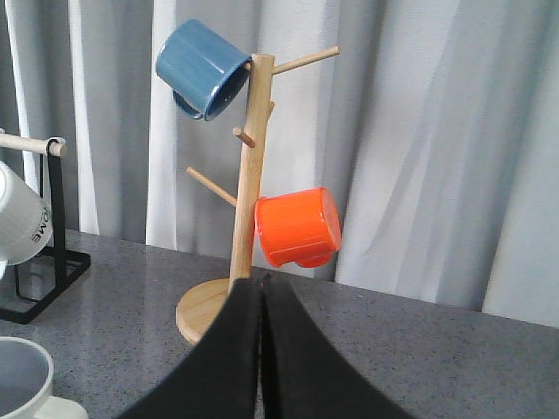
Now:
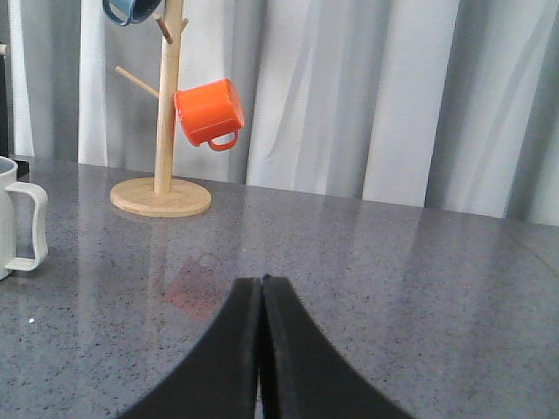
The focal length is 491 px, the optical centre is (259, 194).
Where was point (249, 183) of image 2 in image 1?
[339, 280]
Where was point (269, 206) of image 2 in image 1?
[366, 330]
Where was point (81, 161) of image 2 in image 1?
[149, 243]
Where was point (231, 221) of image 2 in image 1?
hidden
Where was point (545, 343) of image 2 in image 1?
out of view
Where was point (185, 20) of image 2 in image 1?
[272, 104]
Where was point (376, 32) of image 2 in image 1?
[517, 111]
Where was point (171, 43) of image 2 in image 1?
[253, 147]
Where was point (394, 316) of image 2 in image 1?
out of view
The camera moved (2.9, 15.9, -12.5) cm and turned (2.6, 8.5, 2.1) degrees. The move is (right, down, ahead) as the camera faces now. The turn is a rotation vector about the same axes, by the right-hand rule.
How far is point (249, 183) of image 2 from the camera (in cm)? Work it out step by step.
In image 1: (339, 280)
Lens distortion: small
Corrected for the turn = (339, 280) rotated by (-2.6, -8.5, -2.1) degrees = (269, 300)
Shift in y = 300 - 183 = 117 px
Pixels from centre = 300 - 194 = 106 px
Depth = (focal length * move down - pixels from centre * move ahead) / shift = (491 * 15.9 - 106 * (-12.5)) / 117 = (7806.9 - (-1325)) / 117 = 9131.9 / 117 = 78.1 cm
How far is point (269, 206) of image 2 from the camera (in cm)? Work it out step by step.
In image 1: (366, 330)
Lens distortion: small
Corrected for the turn = (366, 330) rotated by (-2.6, -8.5, -2.1) degrees = (298, 348)
Shift in y = 348 - 206 = 142 px
Pixels from centre = 348 - 194 = 154 px
Depth = (focal length * move down - pixels from centre * move ahead) / shift = (491 * 15.9 - 154 * (-12.5)) / 142 = (7806.9 - (-1925)) / 142 = 9731.9 / 142 = 68.5 cm
